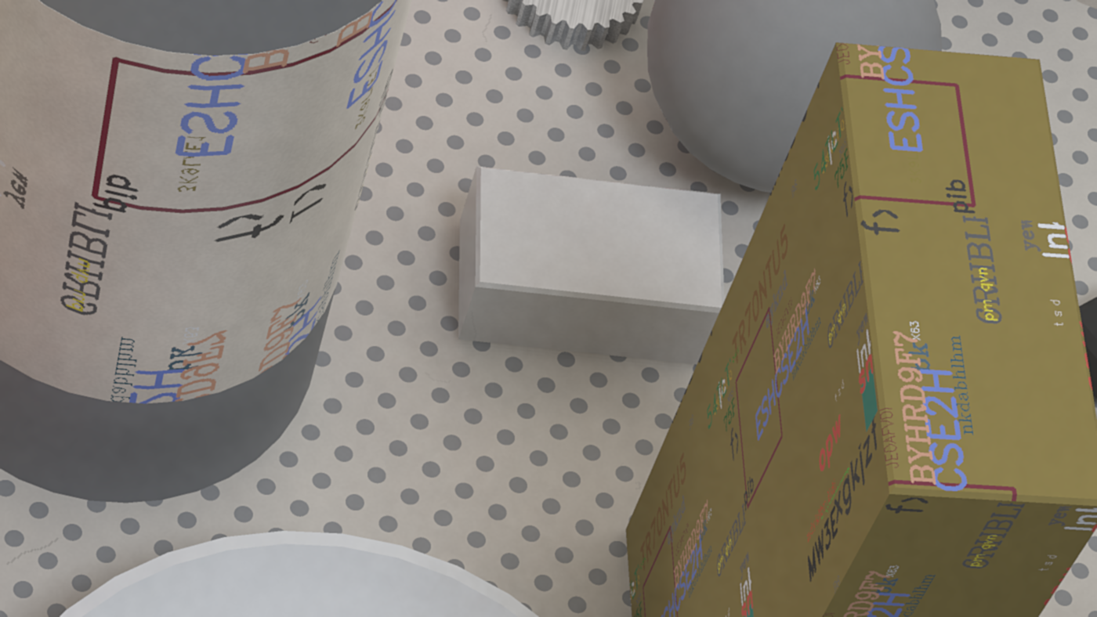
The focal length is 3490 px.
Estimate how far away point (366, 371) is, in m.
0.76
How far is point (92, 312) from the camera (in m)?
0.67
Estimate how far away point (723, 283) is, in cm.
76.4
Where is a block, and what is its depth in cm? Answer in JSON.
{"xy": [589, 265], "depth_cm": 75.9}
